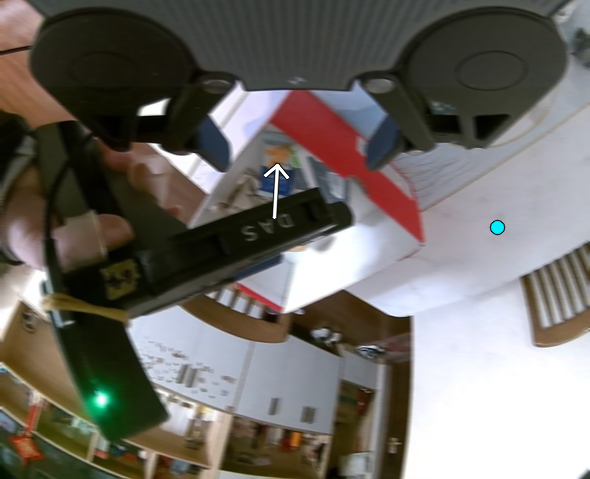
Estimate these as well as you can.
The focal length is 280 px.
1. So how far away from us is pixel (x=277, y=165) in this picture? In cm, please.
35.0
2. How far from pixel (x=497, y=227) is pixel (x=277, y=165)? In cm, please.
36.6
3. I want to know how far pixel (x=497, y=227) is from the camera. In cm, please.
36.8
